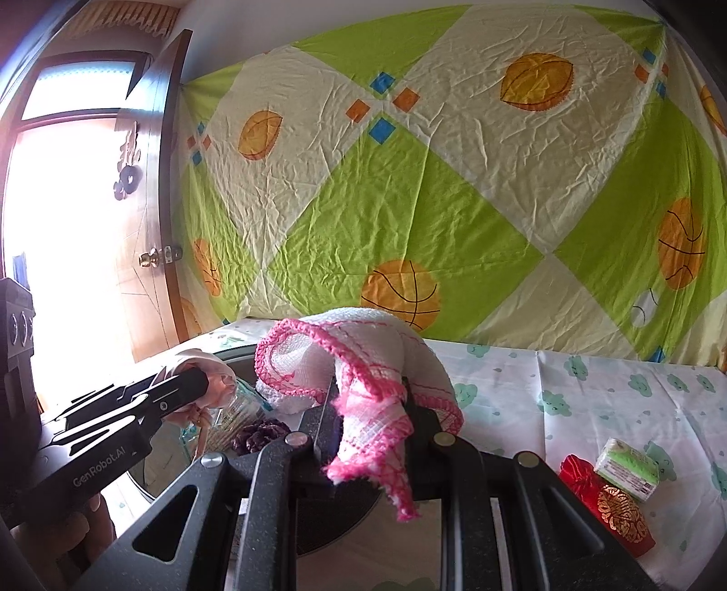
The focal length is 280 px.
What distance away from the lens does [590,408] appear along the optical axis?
24.9 cm

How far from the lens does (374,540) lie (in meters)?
0.153

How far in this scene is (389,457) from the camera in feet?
0.221

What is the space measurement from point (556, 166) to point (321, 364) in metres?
0.426

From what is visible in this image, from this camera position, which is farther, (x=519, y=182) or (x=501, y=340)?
(x=501, y=340)

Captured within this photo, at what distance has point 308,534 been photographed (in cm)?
13.6

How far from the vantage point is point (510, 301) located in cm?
41.5

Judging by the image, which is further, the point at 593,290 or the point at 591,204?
the point at 593,290

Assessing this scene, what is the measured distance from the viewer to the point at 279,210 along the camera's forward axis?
1.738 feet

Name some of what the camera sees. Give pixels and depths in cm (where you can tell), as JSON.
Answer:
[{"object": "green-white packet", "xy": [629, 468]}, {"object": "cloud-printed tablecloth", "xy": [590, 400], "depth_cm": 26.4}, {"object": "red embroidered pouch", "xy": [609, 504]}]

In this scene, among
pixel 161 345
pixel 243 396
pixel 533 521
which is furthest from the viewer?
pixel 161 345

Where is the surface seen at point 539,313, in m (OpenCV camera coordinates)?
(0.288, 0.000, 0.403)

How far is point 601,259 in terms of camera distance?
324 millimetres

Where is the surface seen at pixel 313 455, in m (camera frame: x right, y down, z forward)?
(-0.016, 0.042, 0.074)

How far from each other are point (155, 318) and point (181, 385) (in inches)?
38.05

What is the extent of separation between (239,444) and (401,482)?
207 mm

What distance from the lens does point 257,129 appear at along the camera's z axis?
494mm

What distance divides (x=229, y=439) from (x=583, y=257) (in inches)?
21.01
